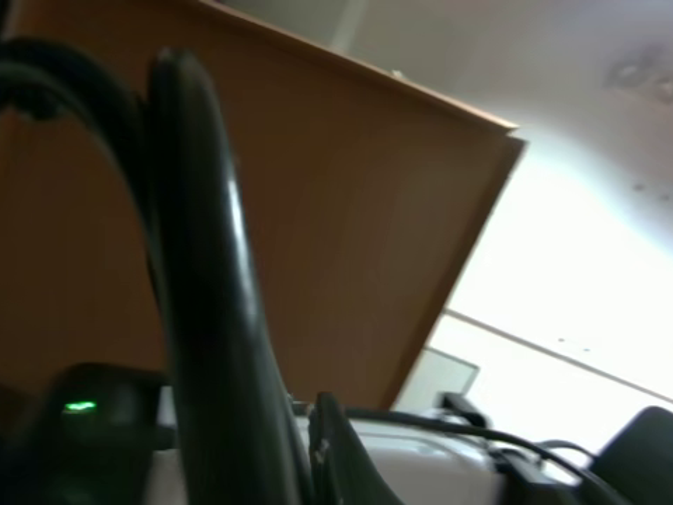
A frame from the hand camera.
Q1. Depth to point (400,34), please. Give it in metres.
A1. 2.213 m or so.

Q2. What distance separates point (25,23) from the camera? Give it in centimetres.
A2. It's roughly 74.4 cm from the lens.

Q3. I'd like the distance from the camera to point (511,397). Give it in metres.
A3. I'd say 2.660 m.

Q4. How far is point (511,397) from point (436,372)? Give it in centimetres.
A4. Straight line: 44.2 cm.

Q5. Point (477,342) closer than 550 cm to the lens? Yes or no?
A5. Yes

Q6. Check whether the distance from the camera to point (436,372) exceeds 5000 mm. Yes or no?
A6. No

